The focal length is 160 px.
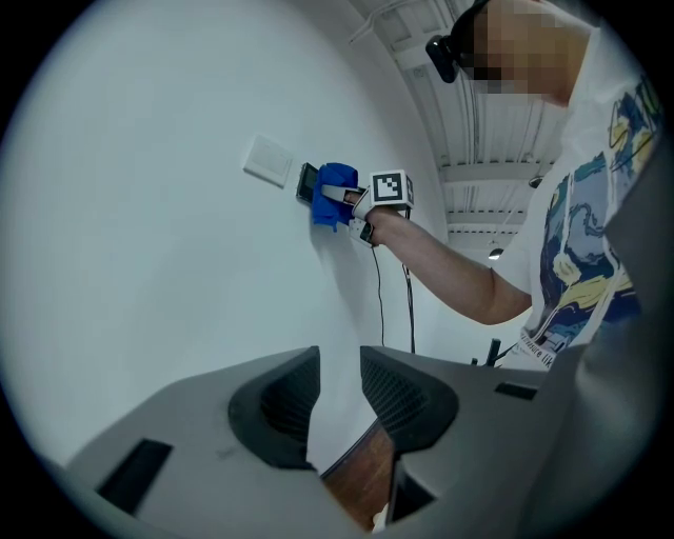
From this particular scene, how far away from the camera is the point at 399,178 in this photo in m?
0.25

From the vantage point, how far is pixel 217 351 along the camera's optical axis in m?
0.21

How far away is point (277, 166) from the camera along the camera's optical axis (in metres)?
0.27

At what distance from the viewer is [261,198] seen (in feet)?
0.87

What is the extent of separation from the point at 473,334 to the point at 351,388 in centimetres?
194.1

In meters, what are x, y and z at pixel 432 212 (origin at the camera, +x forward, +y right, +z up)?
(1.388, 0.930, 0.563)

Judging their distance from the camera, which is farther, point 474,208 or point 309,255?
point 474,208

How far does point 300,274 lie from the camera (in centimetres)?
34.0

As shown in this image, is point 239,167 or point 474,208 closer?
point 239,167

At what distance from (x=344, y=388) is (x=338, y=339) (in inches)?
8.35

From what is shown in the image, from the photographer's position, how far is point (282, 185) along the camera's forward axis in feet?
0.95

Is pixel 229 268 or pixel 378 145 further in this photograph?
pixel 378 145

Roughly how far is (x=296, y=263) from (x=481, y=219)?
4.00 meters

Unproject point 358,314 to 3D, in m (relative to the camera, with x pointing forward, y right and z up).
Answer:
(0.511, 0.068, -0.150)

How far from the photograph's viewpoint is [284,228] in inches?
12.06

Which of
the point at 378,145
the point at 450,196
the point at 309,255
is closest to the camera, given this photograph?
the point at 309,255

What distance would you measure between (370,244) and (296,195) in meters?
0.19

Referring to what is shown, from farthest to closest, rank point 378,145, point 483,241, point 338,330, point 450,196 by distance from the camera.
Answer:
point 483,241
point 450,196
point 378,145
point 338,330

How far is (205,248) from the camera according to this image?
202 millimetres

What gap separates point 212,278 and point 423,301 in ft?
4.38

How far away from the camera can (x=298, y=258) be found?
1.099 feet

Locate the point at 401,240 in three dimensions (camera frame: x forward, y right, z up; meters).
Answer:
(0.287, 0.121, 0.054)

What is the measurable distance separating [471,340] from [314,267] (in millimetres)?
2247
